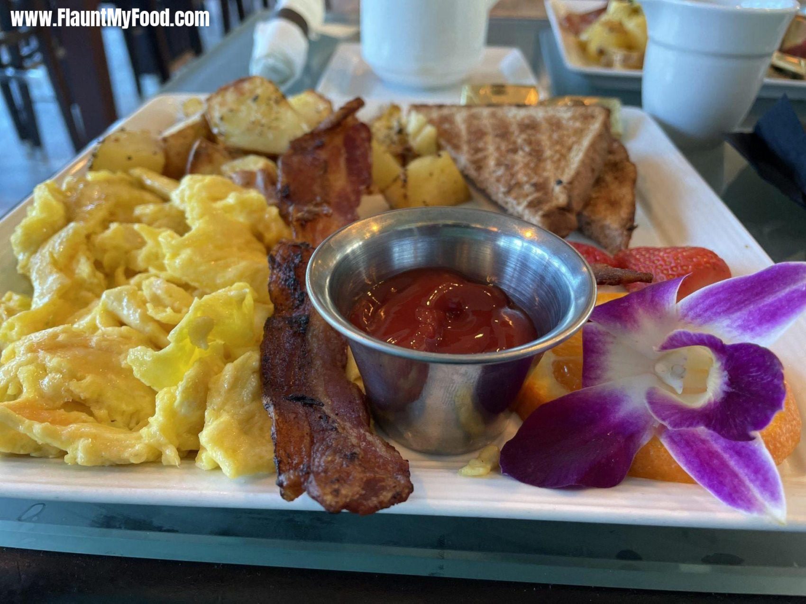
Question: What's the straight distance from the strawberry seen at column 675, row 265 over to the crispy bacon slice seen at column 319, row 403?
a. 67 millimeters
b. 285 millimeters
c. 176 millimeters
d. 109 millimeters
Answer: d

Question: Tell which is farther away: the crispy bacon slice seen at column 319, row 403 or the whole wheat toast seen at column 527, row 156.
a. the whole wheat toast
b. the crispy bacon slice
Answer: a

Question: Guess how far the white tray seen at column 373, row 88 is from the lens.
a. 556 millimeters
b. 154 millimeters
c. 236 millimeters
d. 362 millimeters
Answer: d

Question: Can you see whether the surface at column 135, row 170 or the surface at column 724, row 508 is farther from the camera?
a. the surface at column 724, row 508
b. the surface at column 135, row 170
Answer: b

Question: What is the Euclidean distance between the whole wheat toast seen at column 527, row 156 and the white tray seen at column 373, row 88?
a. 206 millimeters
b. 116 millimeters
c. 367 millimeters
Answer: b

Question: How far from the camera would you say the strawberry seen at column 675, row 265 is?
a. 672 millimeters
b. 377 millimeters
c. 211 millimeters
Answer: c

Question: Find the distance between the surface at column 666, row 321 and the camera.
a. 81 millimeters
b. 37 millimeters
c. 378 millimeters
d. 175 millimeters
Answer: d

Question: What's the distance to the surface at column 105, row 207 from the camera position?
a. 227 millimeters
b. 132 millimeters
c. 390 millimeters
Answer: a

